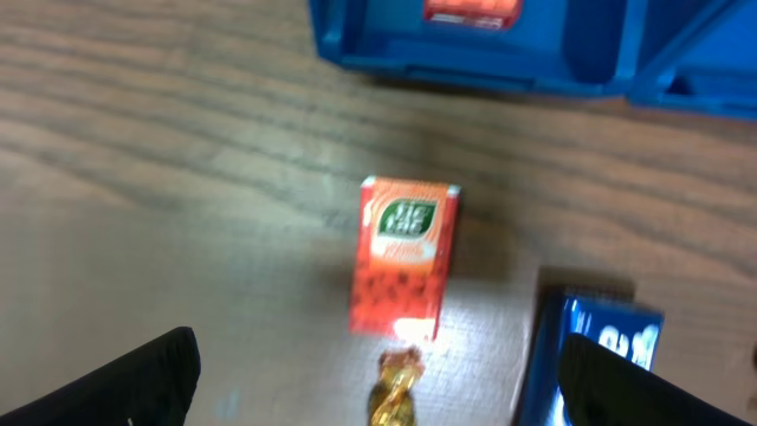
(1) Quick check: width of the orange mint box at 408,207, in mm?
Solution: roughly 37 mm
